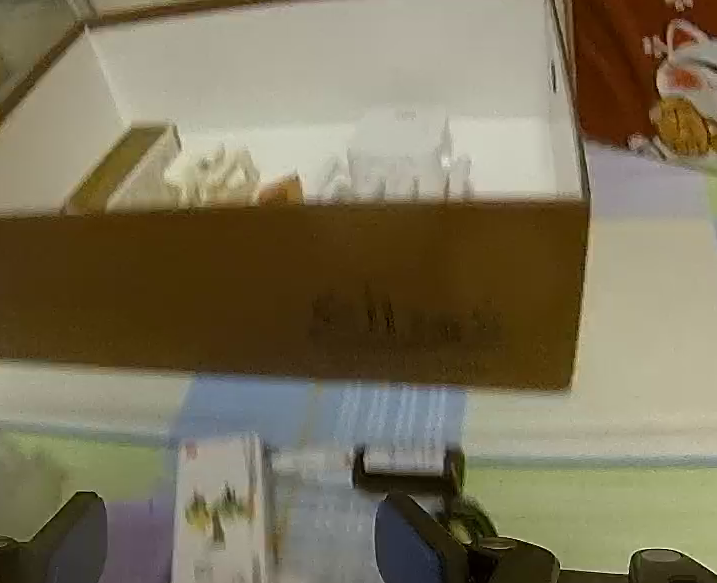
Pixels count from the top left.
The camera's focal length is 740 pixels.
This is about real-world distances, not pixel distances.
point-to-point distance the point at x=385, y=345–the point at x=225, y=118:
29 centimeters
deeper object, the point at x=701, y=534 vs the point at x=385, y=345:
The point at x=385, y=345
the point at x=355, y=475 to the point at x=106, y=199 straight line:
23 centimeters
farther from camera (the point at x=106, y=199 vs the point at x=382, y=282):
The point at x=106, y=199
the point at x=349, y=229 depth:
30 centimeters
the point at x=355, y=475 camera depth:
32 centimeters
